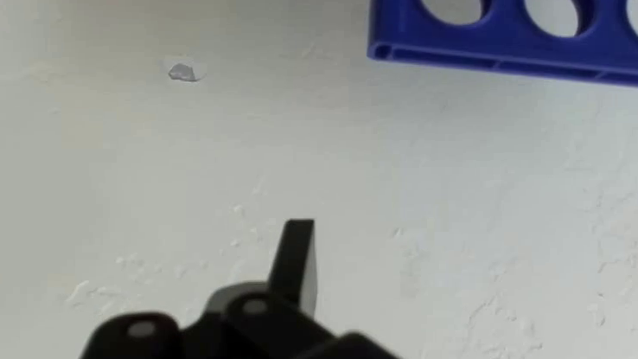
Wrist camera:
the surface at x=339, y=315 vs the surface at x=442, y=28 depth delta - 0.12 m.
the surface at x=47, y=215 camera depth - 0.28 m.
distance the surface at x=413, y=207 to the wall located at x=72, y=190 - 0.16 m.
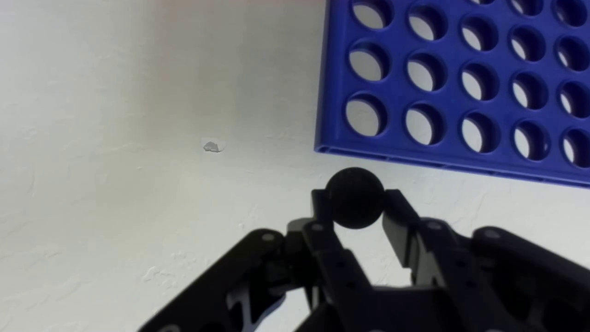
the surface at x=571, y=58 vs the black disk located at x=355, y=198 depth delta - 0.05 m.
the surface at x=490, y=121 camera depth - 0.19 m.
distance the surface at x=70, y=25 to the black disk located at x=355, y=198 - 0.26 m.
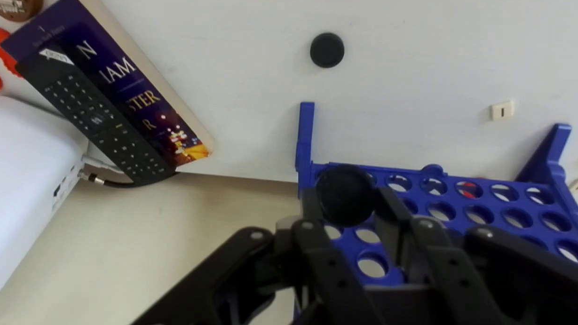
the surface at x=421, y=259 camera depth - 0.11 m.
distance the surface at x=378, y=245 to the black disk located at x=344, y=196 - 0.12 m.
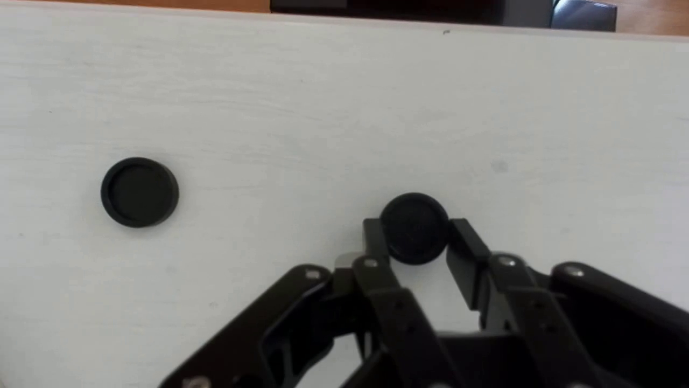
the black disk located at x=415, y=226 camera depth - 0.17 m.
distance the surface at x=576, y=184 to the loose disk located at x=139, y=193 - 0.20 m.
